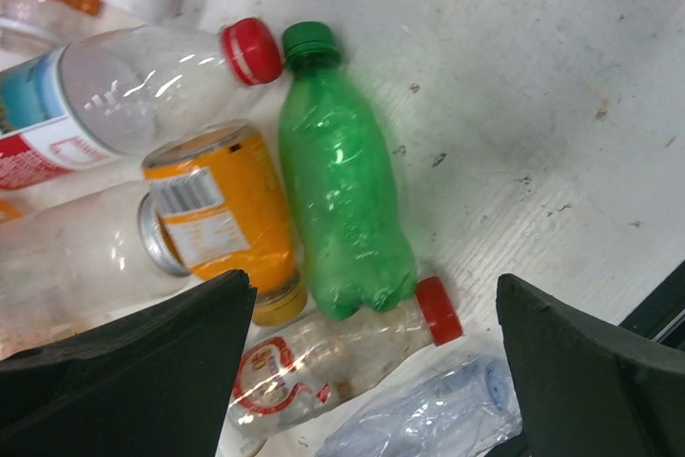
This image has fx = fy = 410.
If a card slides sideways across the lens and the green bottle at [336, 161] is still visible after the orange bottle at [210, 173] is hidden, which side did the card come from, right or left?
=> left
If a tool sweeps the green bottle at [336, 161] rightward in the camera image, does the green bottle at [336, 161] get closer to the orange bottle at [210, 173]?
=> no
